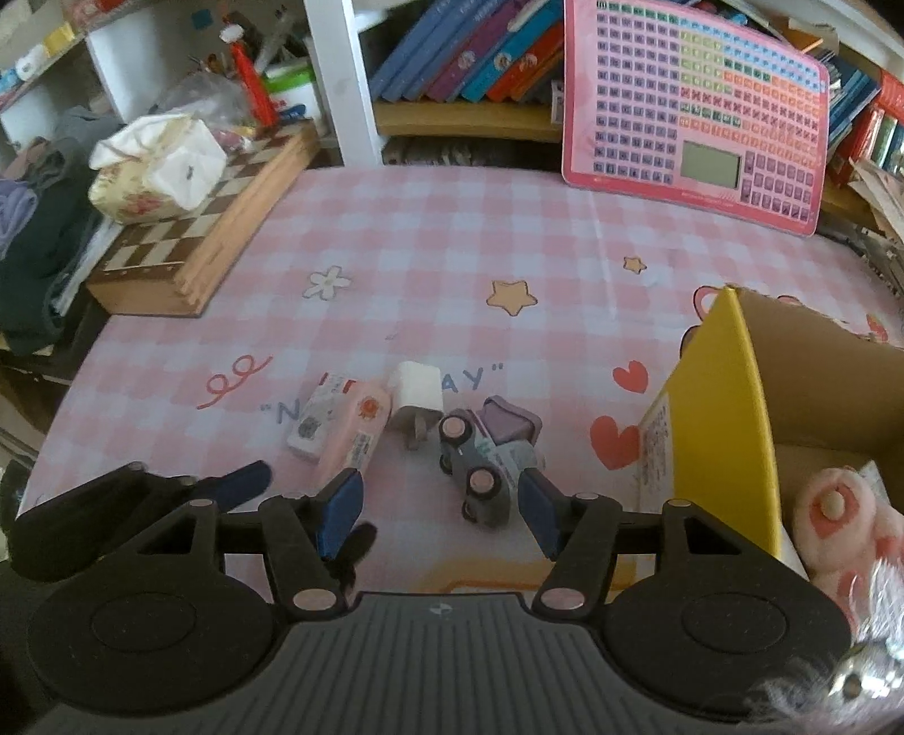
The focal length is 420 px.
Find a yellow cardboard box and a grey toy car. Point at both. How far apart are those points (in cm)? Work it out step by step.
Yellow cardboard box: at (773, 394), depth ≈ 16.7 cm
Grey toy car: at (487, 445), depth ≈ 19.0 cm
Gap in the image plane ≈ 15.2 cm
Depth gap = 19.0 - 16.7 = 2.3 cm
Total distance = sqrt(gap in the image plane^2 + depth gap^2) = sqrt(15.2^2 + 2.3^2) = 15.4 cm
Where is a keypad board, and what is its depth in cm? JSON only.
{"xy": [679, 75], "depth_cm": 27.7}
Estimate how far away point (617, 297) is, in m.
0.285
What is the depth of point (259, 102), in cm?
38.0
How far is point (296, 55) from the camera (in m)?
0.429
